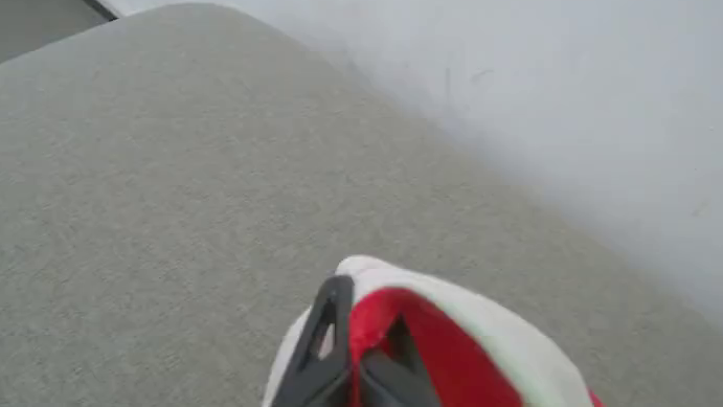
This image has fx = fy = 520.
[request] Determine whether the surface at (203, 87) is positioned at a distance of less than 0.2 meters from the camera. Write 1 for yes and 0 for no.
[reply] 0
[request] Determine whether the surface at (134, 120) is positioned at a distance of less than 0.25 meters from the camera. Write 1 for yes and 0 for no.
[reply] 0
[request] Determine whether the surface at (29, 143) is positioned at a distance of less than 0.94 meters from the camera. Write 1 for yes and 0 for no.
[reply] 1
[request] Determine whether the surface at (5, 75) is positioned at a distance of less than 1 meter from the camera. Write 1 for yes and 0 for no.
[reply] 1
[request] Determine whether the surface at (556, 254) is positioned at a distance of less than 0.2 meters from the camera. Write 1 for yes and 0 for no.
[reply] 0
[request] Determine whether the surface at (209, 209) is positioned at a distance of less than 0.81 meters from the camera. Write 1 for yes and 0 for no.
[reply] 1
